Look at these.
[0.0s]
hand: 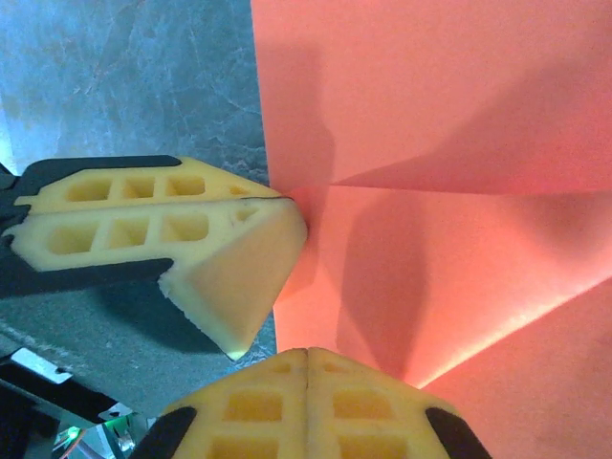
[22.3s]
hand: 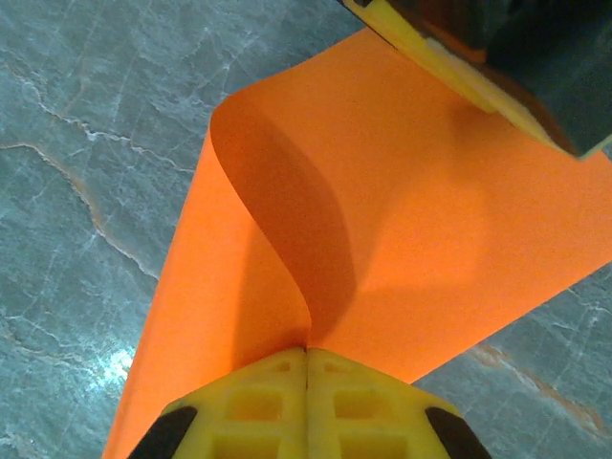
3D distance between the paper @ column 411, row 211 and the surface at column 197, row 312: 0.06 m
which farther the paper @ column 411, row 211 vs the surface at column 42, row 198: the surface at column 42, row 198
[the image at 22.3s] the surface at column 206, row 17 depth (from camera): 0.12 m
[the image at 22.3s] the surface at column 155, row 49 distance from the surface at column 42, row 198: 0.06 m
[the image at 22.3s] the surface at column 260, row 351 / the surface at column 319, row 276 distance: 0.02 m
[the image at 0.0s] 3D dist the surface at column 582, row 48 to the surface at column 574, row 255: 0.03 m
